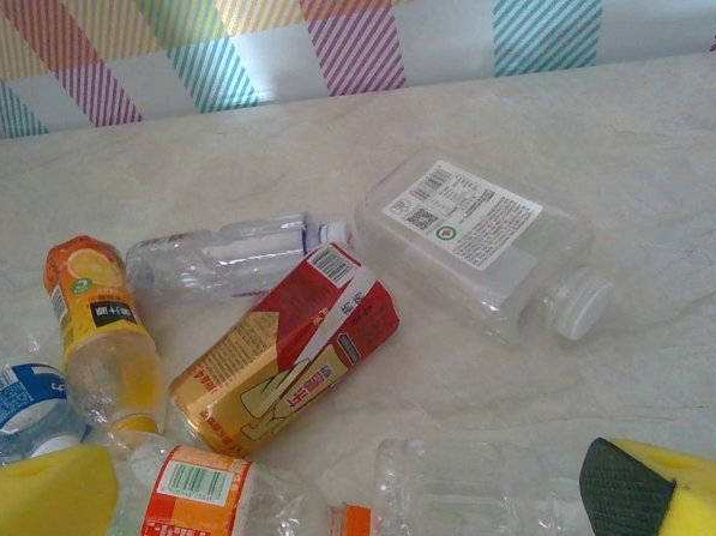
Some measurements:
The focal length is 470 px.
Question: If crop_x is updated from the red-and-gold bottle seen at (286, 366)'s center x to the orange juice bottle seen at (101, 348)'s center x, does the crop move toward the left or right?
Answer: Left.

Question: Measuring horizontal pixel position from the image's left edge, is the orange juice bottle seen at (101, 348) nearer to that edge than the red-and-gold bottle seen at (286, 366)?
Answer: Yes.

